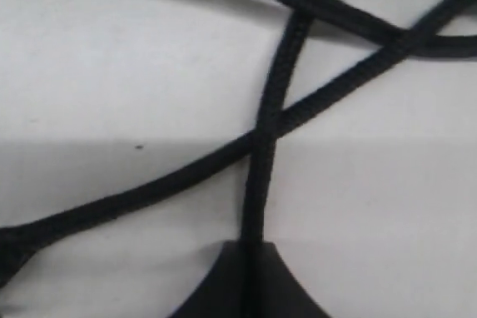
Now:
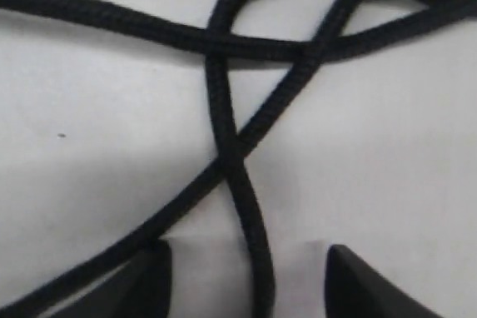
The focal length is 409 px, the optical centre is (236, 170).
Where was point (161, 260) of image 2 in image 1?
on the gripper
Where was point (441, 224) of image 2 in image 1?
[462, 264]
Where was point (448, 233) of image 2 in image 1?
[467, 273]
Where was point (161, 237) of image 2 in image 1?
moved
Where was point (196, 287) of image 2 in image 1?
hidden
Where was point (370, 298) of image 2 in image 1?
on the gripper
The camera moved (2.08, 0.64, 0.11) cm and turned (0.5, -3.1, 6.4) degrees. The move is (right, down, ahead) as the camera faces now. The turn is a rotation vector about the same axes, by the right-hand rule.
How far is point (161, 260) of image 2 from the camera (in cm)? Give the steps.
In image 1: it moves with the camera, so can't triangulate
Depth by eye: about 10.7 cm
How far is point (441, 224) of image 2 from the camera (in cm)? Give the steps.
In image 1: (462, 264)
Lens distortion: small
Without the rotation = (462, 264) rotated by (-0.5, 3.1, -6.4) degrees = (502, 243)
Parallax in x = 502 - 441 = 61 px
Pixels from centre = 502 - 236 = 266 px
Depth = (focal length * move right - pixels from centre * move ahead) / parallax = (409 * 2.08 - 266 * 0.11) / 61 = (850.72 - 29.26) / 61 = 821.46 / 61 = 13.5 cm
